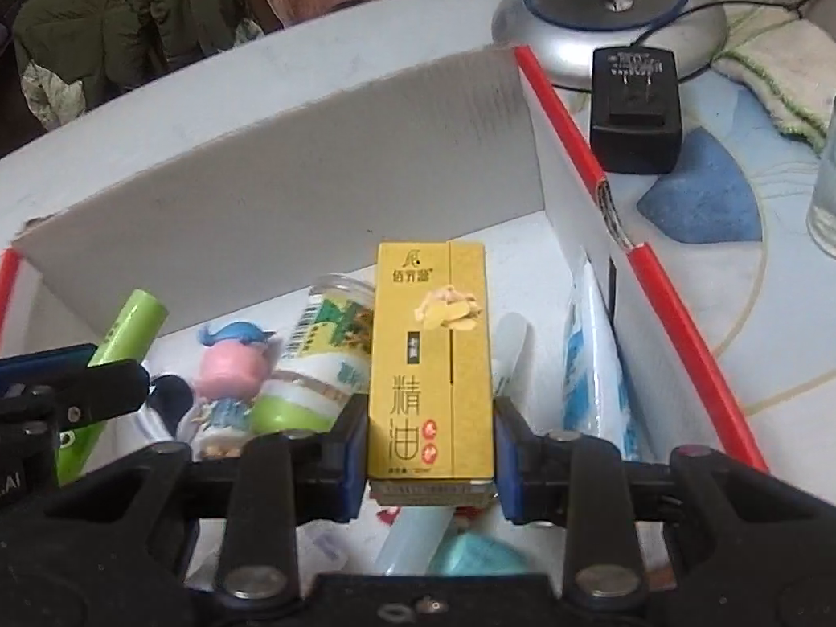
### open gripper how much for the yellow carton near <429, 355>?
approx. 2.8 cm

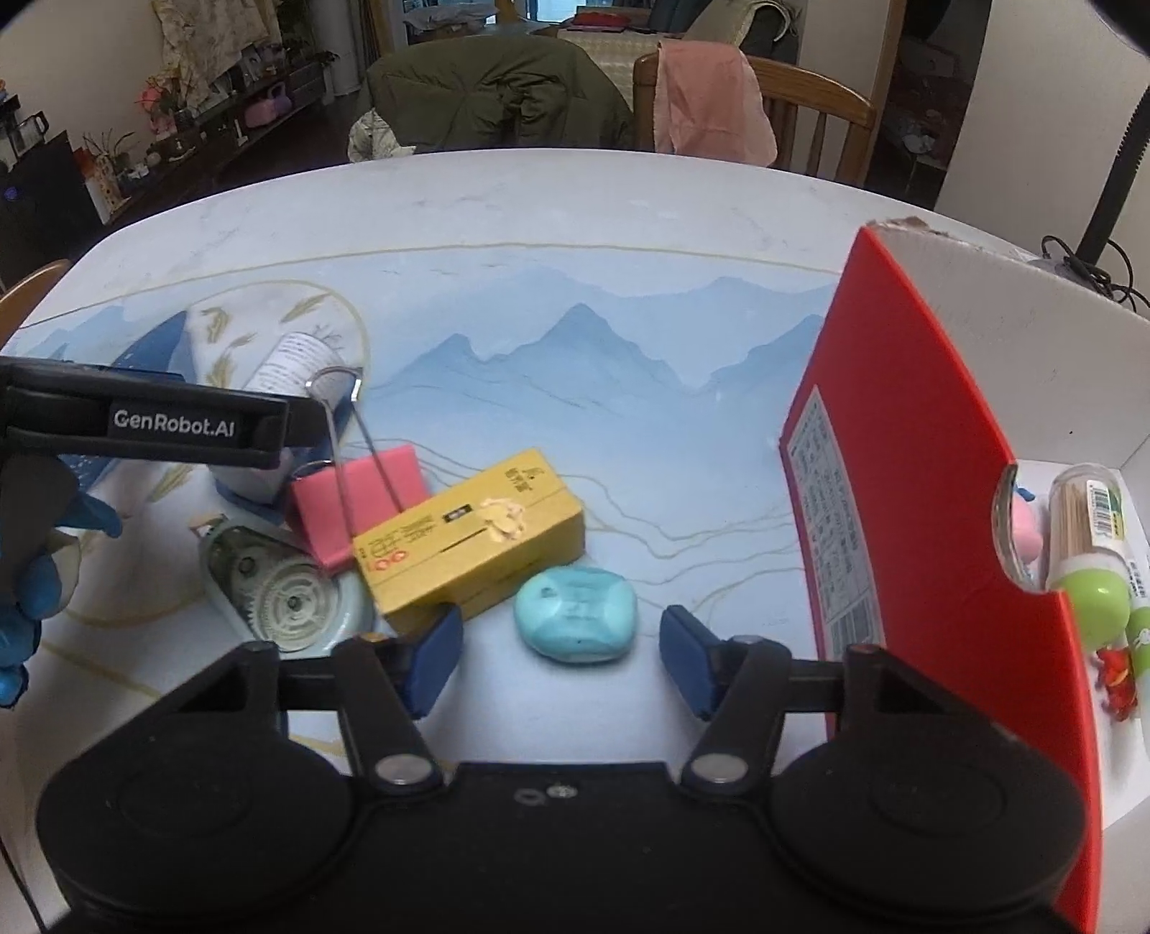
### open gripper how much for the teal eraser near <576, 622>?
approx. 3.8 cm

